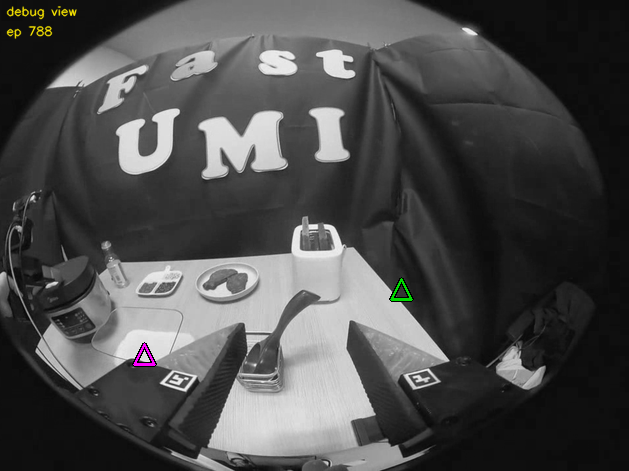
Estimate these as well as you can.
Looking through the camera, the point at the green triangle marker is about 97 cm away.
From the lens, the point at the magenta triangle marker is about 28 cm away.
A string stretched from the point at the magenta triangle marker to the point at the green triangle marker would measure 107 cm.
